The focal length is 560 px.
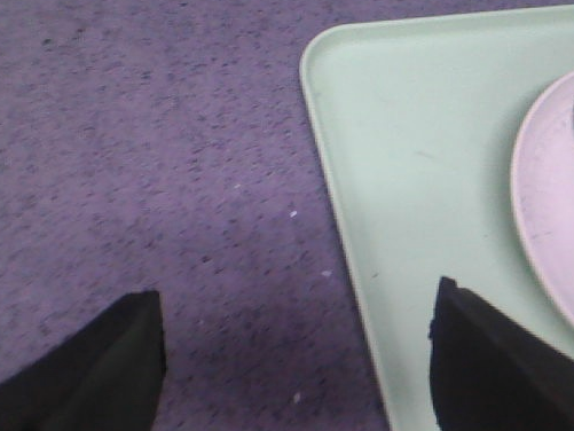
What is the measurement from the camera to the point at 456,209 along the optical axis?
0.30 m

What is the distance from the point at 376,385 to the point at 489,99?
0.589 feet

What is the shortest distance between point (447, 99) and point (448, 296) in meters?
0.24

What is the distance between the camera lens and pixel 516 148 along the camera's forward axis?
0.926 ft

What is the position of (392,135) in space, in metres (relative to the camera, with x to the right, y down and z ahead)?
(0.060, -0.045, 0.316)

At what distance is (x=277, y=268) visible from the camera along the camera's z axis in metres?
0.28

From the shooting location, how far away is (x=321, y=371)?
0.27 metres

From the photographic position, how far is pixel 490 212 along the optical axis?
11.93 inches

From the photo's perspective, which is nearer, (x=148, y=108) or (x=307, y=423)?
(x=307, y=423)

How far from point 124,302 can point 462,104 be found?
27.0 centimetres

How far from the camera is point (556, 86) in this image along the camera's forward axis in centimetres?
30.5

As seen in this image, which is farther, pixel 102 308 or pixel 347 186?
pixel 347 186

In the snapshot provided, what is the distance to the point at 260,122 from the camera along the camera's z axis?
31.5 centimetres

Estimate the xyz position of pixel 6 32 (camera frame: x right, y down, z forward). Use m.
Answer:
(-0.159, -0.104, 0.321)

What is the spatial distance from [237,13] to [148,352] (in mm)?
280

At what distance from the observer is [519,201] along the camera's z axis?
0.28 m

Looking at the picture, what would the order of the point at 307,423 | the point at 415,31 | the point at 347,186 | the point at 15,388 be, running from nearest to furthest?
the point at 15,388, the point at 307,423, the point at 347,186, the point at 415,31

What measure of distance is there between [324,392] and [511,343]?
187 mm

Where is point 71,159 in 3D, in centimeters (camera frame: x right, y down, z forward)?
(-11.2, -2.9, 29.6)

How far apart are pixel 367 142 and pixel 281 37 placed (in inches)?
3.39

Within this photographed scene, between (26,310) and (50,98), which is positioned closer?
(26,310)

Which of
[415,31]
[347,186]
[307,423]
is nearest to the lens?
[307,423]

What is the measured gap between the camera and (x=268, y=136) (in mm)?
312
